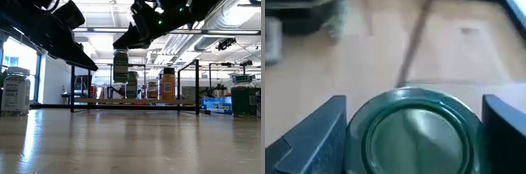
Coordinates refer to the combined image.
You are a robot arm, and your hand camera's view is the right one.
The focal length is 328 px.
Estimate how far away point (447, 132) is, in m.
0.09
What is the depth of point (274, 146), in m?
0.07
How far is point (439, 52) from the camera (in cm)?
43.5
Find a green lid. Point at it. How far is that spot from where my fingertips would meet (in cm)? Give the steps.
Where the fingertips would meet: at (414, 109), depth ~ 10.9 cm
Green lid: at (418, 145), depth ~ 8.9 cm
Ahead = object depth - fingertip depth = 8.9 - 10.9 = -2.0 cm
Right of the fingertips ~ -0.1 cm
Down from the fingertips ~ 0.6 cm
Straight-line distance = sqrt(ahead**2 + right**2 + down**2) = sqrt((-2.0)**2 + (-0.1)**2 + 0.6**2) = 2.1 cm
